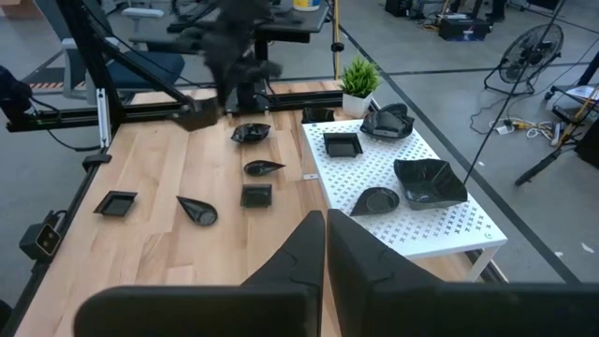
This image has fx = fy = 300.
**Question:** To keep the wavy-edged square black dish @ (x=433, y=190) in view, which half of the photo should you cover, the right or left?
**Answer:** Left.

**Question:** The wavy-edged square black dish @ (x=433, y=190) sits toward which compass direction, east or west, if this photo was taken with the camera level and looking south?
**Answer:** West.

